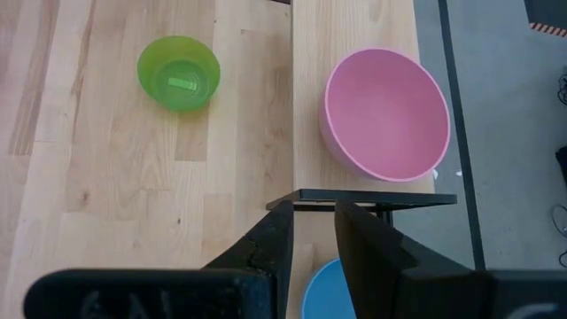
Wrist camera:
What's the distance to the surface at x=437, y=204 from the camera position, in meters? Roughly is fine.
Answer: 0.35
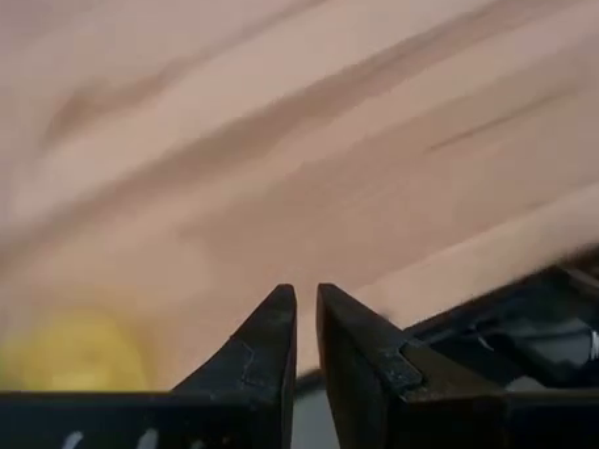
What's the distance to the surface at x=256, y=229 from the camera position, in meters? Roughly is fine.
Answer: 0.29
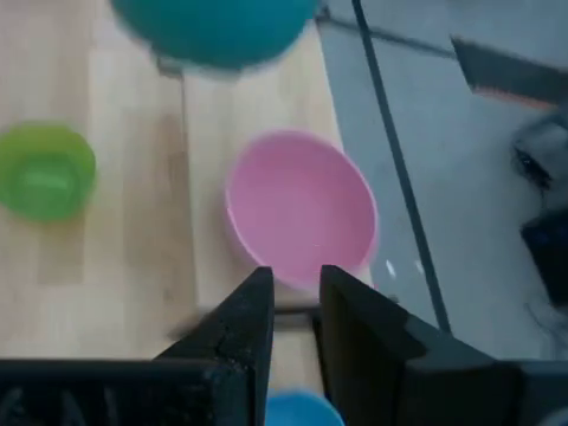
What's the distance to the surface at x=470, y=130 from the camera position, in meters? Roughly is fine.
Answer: 2.38
